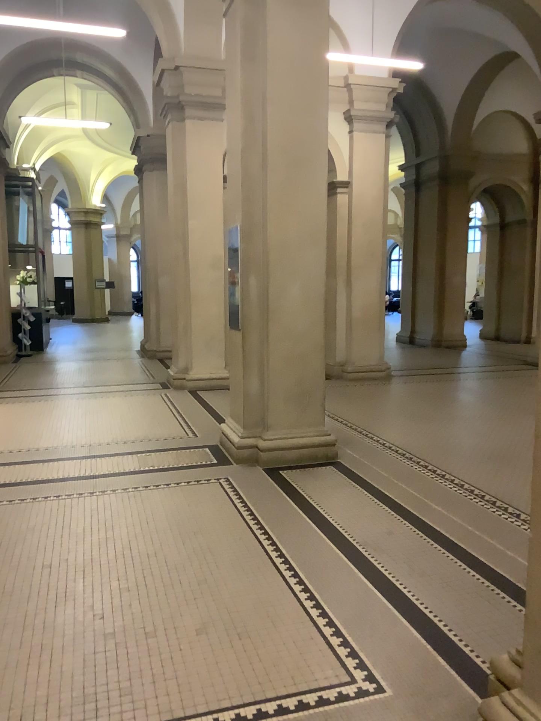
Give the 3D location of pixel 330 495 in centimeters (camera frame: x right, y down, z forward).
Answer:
(44, 104, 436)

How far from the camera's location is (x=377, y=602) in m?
2.89

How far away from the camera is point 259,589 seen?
3.02 metres

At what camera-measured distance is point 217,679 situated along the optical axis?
2.33 meters

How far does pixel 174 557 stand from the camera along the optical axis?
3359mm

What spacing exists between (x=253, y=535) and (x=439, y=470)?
1903 mm

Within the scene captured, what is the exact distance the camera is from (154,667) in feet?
7.88

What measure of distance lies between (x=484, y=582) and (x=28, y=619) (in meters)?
2.25

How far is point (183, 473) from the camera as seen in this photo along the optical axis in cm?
486

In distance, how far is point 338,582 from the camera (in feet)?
10.1

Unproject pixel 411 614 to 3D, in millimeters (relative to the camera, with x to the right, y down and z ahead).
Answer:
(665, 1225, 2801)

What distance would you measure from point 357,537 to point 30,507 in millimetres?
2254

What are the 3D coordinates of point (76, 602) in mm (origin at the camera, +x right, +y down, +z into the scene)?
(-933, 1208, 2887)

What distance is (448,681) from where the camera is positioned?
2.32 metres

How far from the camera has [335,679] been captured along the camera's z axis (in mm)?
2336
